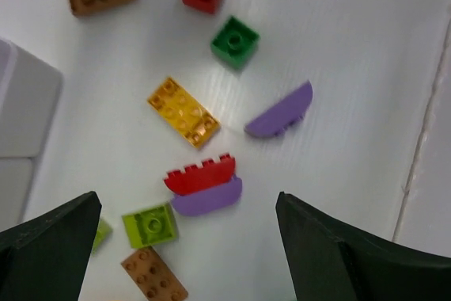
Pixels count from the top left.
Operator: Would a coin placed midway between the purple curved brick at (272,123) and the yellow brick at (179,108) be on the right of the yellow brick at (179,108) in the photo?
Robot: yes
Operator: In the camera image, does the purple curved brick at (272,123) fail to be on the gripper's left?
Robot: yes
